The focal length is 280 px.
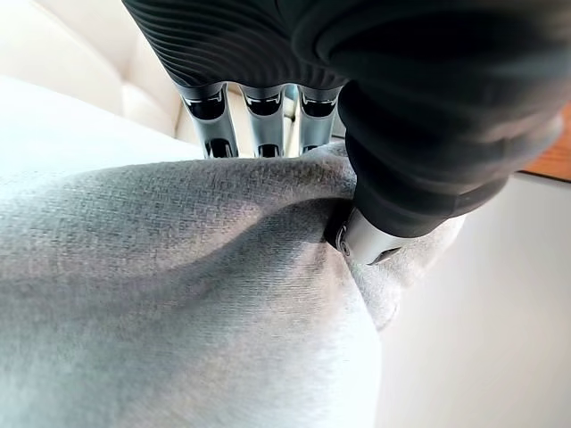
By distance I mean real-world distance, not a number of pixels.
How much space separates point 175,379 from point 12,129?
0.114 metres

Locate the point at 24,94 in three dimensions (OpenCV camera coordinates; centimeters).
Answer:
(-11.9, -6.0, 12.4)

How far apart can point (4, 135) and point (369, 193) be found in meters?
0.133

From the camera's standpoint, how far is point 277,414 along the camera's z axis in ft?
0.362

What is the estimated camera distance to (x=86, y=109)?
0.139 meters

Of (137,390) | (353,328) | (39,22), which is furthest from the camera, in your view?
(39,22)

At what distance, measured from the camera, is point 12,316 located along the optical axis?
8.6cm

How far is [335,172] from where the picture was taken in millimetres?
87

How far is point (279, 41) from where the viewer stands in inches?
2.78

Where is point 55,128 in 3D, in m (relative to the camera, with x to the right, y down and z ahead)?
(-0.101, -0.043, 0.119)

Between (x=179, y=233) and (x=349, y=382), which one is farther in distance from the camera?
(x=349, y=382)

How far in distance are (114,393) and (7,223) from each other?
0.207 ft

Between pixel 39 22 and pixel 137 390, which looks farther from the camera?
pixel 39 22

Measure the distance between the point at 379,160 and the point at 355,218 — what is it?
0.020 m

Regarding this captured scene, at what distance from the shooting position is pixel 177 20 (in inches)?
2.70

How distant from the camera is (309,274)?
9.9cm

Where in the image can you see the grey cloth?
(177, 293)

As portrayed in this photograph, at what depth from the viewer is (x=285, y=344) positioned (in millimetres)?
106
